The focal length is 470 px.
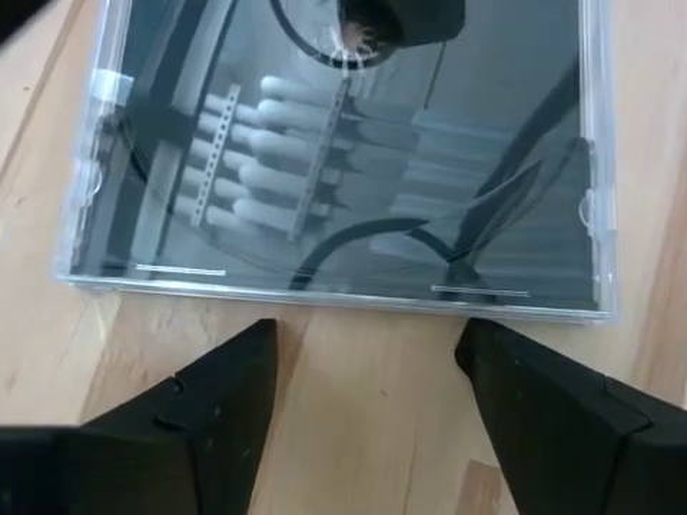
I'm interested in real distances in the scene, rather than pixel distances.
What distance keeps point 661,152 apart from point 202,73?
0.378ft

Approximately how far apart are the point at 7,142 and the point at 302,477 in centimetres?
11.2

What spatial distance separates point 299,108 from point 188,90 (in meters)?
0.028

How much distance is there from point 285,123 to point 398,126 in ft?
0.089

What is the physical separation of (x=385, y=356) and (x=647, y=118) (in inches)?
3.50

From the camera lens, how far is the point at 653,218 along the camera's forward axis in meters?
0.113

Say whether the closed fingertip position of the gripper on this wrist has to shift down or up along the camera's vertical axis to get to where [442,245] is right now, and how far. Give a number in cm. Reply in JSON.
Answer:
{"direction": "up", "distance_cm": 2.3}

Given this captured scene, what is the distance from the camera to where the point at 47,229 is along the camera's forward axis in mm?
112

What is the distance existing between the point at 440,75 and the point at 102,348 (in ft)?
0.336

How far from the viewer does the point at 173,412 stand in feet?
0.206

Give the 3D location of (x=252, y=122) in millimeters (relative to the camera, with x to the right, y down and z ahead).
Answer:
(-22, -33, 112)

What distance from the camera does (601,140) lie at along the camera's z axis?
0.359 ft

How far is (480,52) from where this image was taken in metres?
0.114

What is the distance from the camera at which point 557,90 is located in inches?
4.39

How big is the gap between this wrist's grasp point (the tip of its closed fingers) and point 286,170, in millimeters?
46

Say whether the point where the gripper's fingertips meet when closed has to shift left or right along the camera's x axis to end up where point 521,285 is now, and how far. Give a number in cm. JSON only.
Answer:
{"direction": "right", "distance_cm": 3.2}

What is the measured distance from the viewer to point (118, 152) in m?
0.112

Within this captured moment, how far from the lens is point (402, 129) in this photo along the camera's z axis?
11.1 centimetres

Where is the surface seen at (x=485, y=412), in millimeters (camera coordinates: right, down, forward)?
(30, 33, 97)

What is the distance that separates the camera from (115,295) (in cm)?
10.7

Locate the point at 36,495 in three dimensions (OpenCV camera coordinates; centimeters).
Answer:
(-2.4, 1.9, 3.5)

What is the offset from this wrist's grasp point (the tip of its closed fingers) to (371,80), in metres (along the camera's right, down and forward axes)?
(-0.001, -0.063, 0.004)
